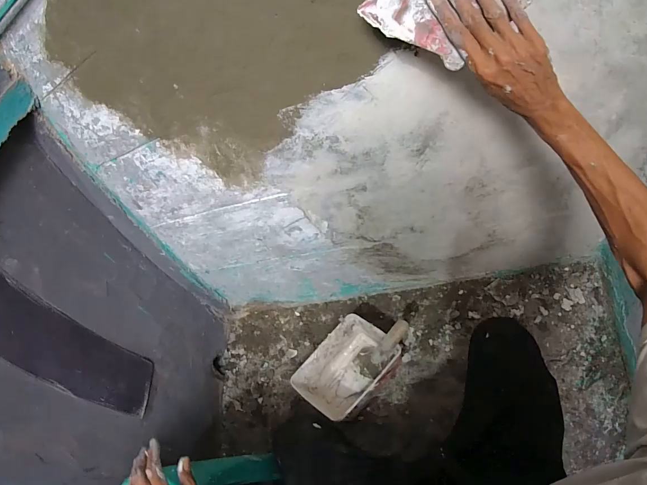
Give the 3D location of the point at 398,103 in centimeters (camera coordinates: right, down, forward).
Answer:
(10.8, -21.1, 48.7)

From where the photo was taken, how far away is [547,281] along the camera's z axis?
81.8 centimetres

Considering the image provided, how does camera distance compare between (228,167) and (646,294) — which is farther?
(228,167)

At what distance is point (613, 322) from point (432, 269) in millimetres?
551

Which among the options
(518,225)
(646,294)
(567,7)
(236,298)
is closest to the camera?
(646,294)

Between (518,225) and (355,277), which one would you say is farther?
(355,277)

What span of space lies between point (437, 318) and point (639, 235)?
684 millimetres

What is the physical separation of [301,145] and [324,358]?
0.545m

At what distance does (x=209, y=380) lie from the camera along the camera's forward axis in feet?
3.089

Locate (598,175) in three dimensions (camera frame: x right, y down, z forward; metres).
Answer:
(0.286, -0.073, 0.276)

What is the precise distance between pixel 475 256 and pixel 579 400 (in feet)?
1.571

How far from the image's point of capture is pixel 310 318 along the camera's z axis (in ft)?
3.358

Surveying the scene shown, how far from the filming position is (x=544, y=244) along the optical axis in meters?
0.752

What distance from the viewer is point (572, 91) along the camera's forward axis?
0.412 metres

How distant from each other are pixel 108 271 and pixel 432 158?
72.2cm

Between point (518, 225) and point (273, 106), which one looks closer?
point (273, 106)

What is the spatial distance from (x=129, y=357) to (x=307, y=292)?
52.9 centimetres

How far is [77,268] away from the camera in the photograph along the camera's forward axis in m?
0.597

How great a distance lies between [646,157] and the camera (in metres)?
0.464

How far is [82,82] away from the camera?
1.431ft

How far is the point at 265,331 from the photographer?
3.454 ft

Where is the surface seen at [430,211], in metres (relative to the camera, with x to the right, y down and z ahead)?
(0.217, -0.064, 0.686)

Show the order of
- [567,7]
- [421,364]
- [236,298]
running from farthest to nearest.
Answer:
[236,298] > [421,364] > [567,7]
